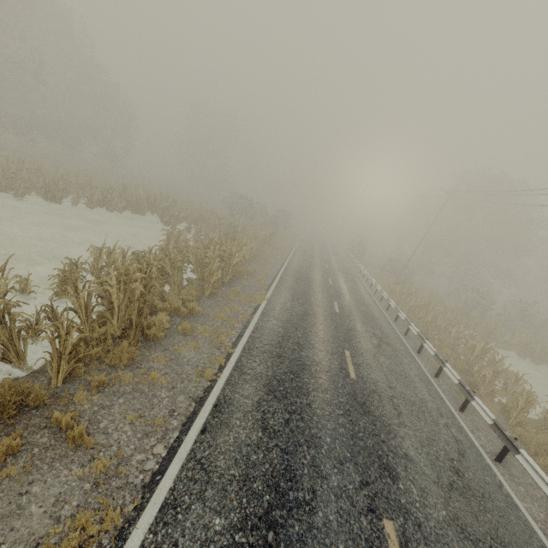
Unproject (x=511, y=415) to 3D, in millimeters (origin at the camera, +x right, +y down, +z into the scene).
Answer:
(8577, 5115, 9891)

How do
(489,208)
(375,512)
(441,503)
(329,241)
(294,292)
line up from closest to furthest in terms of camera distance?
(375,512), (441,503), (294,292), (489,208), (329,241)

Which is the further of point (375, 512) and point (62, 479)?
point (375, 512)

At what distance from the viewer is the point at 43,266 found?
1071 centimetres

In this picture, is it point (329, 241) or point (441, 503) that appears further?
point (329, 241)

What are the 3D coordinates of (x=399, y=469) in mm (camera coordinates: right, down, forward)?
(2631, 4103, 5746)

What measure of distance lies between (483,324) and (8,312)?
89.0ft

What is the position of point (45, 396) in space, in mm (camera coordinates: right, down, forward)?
(-3979, 2127, 4777)

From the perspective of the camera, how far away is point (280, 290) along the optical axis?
14.7 meters

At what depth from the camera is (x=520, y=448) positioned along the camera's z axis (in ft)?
22.4

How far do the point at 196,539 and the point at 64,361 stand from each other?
370 centimetres

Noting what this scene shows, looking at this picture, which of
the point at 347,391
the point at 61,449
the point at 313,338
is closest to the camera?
the point at 61,449

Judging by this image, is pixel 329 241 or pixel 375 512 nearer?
pixel 375 512

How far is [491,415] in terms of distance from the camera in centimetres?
792

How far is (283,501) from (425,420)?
540cm

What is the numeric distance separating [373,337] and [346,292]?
21.9ft

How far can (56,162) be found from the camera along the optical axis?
30391mm

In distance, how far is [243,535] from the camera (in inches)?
149

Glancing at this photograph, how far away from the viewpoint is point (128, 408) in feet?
17.3

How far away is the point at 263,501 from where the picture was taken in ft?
14.0
